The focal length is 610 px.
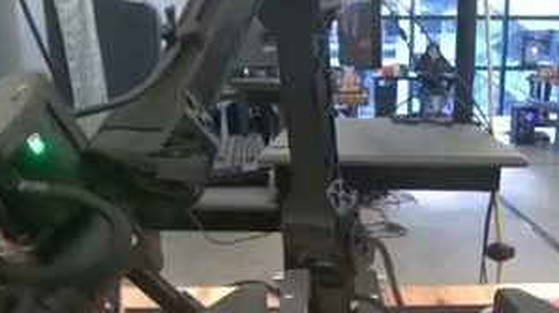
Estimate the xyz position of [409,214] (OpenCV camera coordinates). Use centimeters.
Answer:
(87.8, 39.2, 400.0)

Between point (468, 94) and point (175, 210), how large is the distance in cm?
113.6

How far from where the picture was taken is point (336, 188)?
62.2cm

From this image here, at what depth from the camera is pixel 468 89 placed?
1398 mm

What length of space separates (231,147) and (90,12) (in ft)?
14.16

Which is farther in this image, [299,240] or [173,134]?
[299,240]

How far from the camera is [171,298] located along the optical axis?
0.66 m

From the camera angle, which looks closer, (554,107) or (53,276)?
(53,276)

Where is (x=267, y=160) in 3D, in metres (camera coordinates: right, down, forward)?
(-0.019, 0.009, 1.088)

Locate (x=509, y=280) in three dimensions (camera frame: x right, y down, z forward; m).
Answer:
(1.162, 0.625, 2.940)

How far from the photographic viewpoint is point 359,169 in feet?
3.39

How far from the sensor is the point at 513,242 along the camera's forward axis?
346.8 cm

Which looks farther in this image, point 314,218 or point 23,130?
point 314,218

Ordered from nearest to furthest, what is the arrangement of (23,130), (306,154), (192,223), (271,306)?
(23,130) < (306,154) < (271,306) < (192,223)

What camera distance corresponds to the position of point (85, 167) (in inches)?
14.04

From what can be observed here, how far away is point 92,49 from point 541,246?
3.92 metres

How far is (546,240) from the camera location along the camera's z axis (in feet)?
11.43

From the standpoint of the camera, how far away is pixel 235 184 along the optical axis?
1186mm

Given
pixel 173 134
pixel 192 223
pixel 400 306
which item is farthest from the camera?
pixel 192 223

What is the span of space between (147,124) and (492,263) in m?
1.04

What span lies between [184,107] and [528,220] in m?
3.98

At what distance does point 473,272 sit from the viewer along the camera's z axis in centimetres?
291.3

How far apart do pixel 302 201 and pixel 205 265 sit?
0.51 meters
